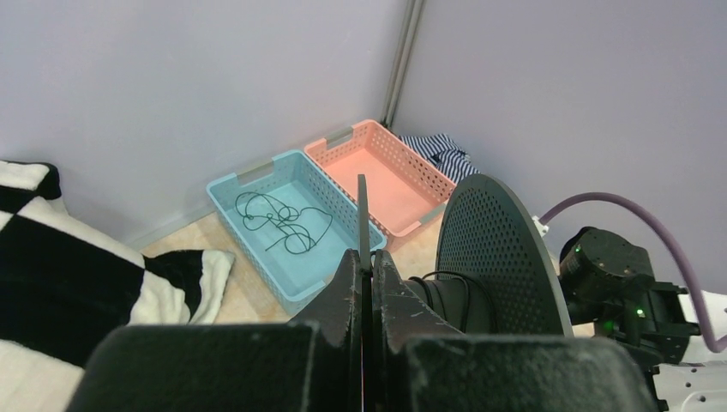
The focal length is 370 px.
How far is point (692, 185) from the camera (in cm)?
63.4
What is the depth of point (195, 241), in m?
0.70
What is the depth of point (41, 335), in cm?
38.6
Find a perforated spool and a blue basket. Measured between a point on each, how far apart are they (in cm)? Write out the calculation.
Perforated spool: at (490, 248), depth: about 17.2 cm
Blue basket: at (289, 178), depth: about 81.7 cm
Gap across the image: about 24.7 cm
Depth gap = 81.7 - 17.2 = 64.5 cm
Distance = sqrt(gap across the image^2 + depth gap^2) = sqrt(24.7^2 + 64.5^2) = 69.1 cm
